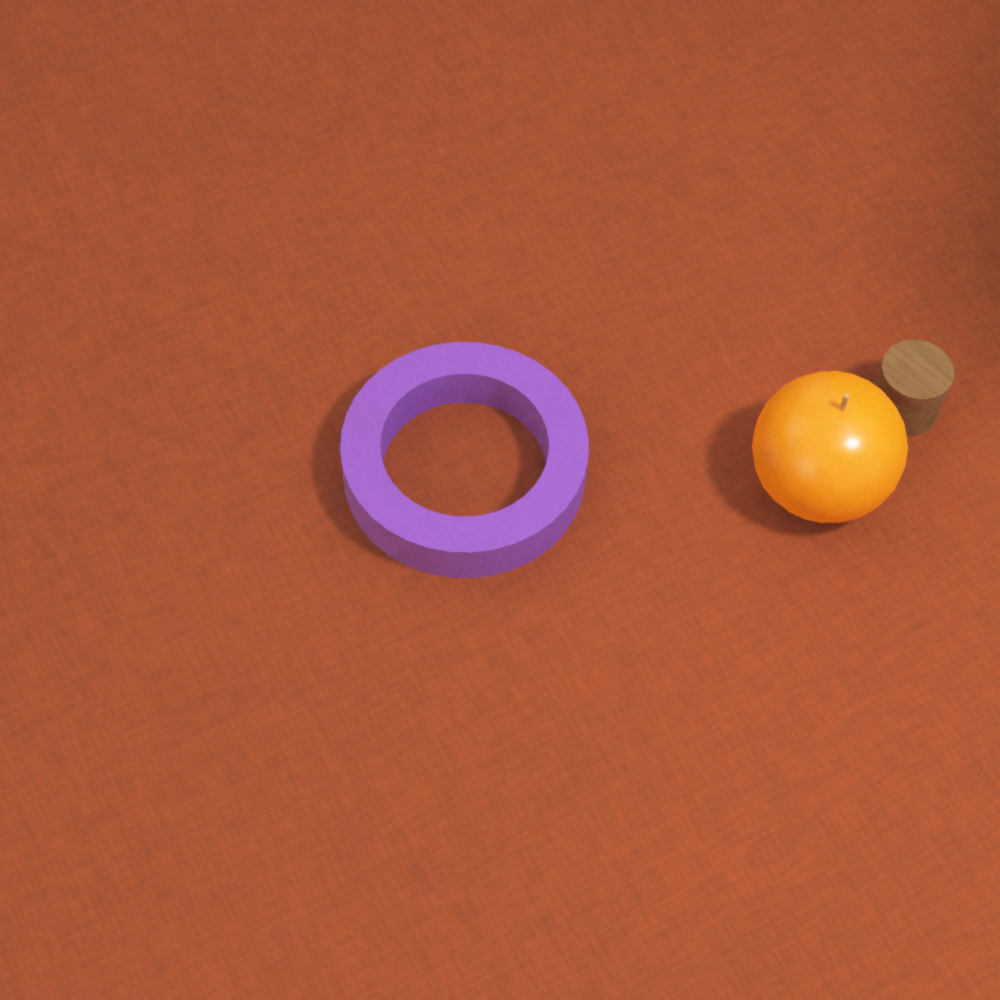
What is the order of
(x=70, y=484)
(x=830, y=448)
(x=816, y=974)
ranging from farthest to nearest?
(x=70, y=484), (x=830, y=448), (x=816, y=974)

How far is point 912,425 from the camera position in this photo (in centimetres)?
83.5

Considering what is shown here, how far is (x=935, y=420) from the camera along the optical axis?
843 mm

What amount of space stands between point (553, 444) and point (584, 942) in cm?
22.1

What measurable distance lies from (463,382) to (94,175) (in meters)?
0.23

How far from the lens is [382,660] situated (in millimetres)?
779

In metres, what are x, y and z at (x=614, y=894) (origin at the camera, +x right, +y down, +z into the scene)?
(0.046, 0.160, 0.728)

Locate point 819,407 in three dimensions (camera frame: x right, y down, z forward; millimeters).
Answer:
(138, -40, 776)

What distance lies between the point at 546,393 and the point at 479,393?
36 mm

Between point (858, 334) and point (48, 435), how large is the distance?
1.276ft

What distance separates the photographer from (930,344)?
83.1 cm

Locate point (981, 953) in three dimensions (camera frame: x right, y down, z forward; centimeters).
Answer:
(19.3, 18.2, 71.9)

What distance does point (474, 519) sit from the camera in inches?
31.02

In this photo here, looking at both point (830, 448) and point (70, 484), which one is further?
point (70, 484)

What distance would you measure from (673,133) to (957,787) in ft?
1.23

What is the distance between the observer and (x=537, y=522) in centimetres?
78.8

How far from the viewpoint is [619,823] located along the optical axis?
2.440 feet

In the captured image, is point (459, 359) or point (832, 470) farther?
point (459, 359)

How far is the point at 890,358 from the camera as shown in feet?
2.71

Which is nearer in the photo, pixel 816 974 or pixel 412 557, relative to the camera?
pixel 816 974

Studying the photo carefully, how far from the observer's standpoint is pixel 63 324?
0.87 m

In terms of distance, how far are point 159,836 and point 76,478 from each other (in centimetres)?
17.9

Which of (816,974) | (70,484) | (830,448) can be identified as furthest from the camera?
(70,484)
